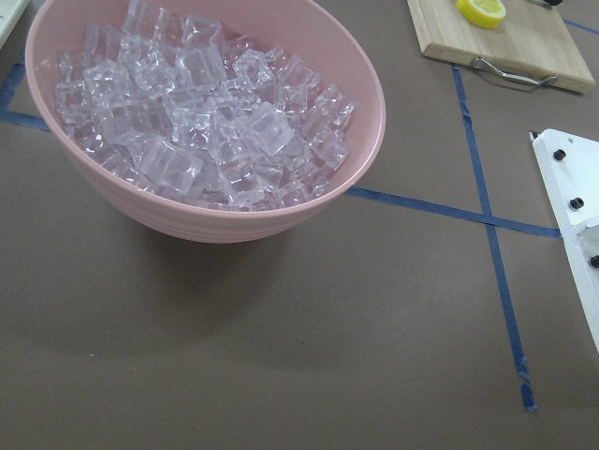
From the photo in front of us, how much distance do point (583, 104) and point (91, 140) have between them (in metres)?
0.572

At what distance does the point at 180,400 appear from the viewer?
249 millimetres

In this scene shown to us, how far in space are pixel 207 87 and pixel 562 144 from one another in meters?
0.389

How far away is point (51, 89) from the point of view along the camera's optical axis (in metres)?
0.238

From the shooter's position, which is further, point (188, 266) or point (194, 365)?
point (188, 266)

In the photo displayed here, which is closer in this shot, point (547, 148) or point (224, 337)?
point (224, 337)

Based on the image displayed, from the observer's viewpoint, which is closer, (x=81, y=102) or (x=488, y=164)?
(x=81, y=102)

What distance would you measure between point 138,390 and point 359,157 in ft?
0.622

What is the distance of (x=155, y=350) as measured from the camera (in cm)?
25.8

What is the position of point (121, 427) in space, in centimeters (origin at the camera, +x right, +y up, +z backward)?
(-9.6, -10.8, -23.4)

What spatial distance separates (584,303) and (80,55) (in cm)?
43.3

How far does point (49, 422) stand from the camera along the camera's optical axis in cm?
22.5

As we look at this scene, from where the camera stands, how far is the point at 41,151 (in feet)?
0.969

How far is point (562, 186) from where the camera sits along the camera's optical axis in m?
0.434

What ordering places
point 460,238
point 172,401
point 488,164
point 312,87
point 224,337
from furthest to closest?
point 488,164 > point 460,238 > point 312,87 > point 224,337 > point 172,401

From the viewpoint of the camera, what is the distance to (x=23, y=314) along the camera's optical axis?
246 mm

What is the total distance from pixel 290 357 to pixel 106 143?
170 mm

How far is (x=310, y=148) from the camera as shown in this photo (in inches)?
11.83

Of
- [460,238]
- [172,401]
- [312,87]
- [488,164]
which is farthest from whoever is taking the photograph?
[488,164]

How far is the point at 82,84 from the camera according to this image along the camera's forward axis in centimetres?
25.0

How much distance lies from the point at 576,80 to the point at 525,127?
0.129 meters

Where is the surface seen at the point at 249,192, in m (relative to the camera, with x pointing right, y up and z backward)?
(-0.031, 0.021, -0.265)

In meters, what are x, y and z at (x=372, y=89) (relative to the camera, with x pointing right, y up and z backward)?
(0.048, 0.091, -0.288)
